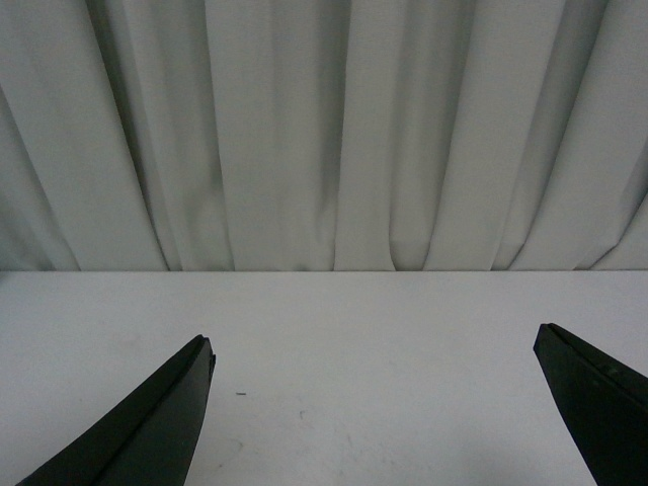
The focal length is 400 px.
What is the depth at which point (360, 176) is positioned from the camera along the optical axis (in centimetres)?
48.2

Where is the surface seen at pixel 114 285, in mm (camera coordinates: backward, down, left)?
(-569, 53, 297)

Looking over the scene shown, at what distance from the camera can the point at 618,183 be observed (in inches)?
18.92

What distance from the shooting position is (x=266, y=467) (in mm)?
341

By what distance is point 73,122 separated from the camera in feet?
1.48

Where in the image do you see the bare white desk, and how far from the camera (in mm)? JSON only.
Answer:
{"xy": [354, 335], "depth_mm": 481}

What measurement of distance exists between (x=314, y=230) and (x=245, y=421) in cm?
25.5

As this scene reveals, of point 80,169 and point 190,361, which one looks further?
point 80,169

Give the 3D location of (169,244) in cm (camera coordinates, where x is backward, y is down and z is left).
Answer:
(-57.1, -0.5, 22.0)

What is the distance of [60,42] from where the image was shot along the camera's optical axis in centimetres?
40.4

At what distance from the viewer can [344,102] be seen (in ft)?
1.41

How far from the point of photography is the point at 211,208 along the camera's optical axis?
20.75 inches

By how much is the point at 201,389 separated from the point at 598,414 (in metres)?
0.08

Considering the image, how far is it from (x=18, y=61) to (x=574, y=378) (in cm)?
54.2

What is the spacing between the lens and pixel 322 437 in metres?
0.36

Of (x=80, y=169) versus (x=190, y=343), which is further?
(x=80, y=169)

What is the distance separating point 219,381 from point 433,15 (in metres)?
0.43

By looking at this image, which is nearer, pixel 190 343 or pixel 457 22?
pixel 190 343
